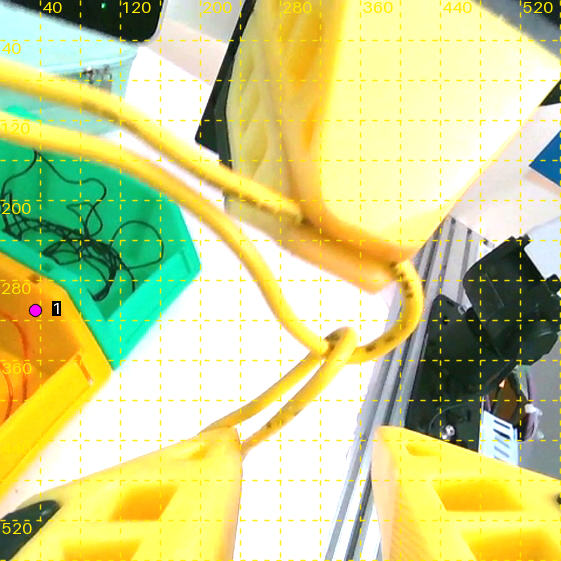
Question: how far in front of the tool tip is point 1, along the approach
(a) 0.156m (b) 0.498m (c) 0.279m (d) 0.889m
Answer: (a) 0.156m

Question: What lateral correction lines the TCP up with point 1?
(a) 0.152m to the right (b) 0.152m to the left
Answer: (b) 0.152m to the left

